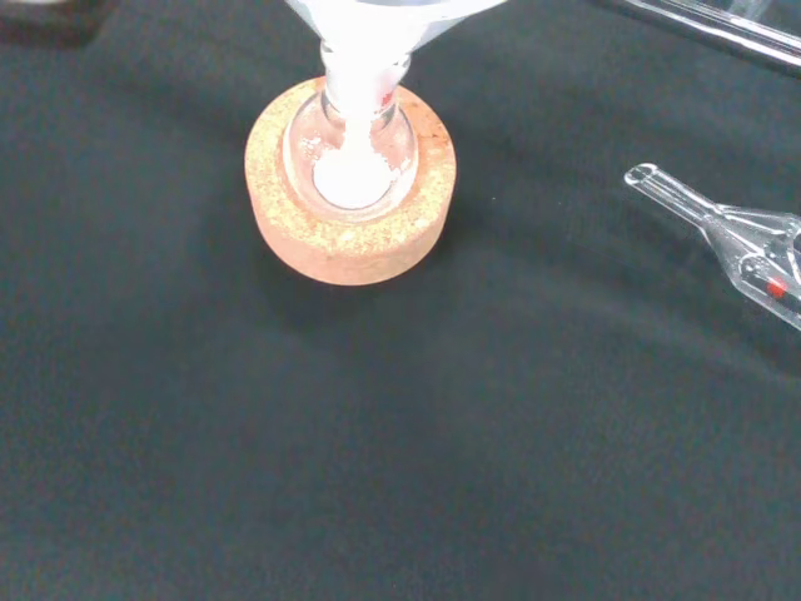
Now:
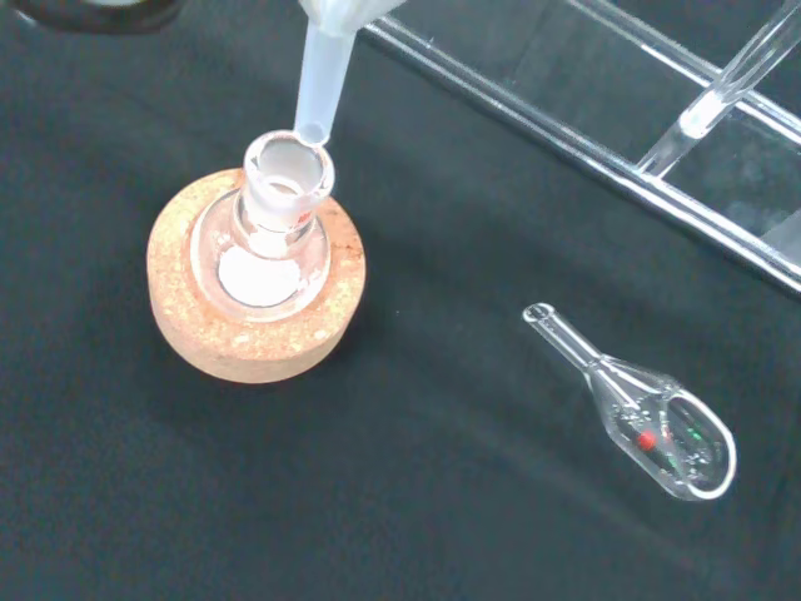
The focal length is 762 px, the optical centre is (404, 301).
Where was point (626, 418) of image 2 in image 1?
[751, 269]
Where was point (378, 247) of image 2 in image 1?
[464, 138]
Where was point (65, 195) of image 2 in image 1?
[161, 137]
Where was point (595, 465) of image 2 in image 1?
[722, 319]
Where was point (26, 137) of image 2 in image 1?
[117, 89]
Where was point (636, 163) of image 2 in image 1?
[724, 8]
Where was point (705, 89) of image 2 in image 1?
out of view
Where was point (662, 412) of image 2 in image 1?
[790, 253]
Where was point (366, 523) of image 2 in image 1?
[493, 402]
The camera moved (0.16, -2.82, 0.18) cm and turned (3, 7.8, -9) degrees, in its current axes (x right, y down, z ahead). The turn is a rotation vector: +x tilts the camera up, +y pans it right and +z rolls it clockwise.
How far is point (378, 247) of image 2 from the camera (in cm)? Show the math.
In image 1: (464, 138)
Lens distortion: small
With the camera's turn undone = (464, 138) rotated by (-3, -7.8, 9) degrees = (382, 183)
Shift in y = 183 − 247 = -64 px
Pixels from centre = 183 − 301 = -118 px
Depth = (focal length × move down − pixels from centre × move ahead) / shift = (762 × (-2.82) − (-118) × 0.18) / (-64) = (-2148.84 − (-21.24)) / (-64) = -2127.6 / (-64) = 33.2 cm
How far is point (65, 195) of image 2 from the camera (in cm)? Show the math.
In image 1: (161, 137)
Lens distortion: small
With the camera's turn undone = (161, 137) rotated by (-3, -7.8, 9) degrees = (72, 125)
Shift in y = 125 − 195 = -70 px
Pixels from centre = 125 − 301 = -176 px
Depth = (focal length × move down − pixels from centre × move ahead) / shift = (762 × (-2.82) − (-176) × 0.18) / (-70) = (-2148.84 − (-31.68)) / (-70) = -2117.16 / (-70) = 30.2 cm
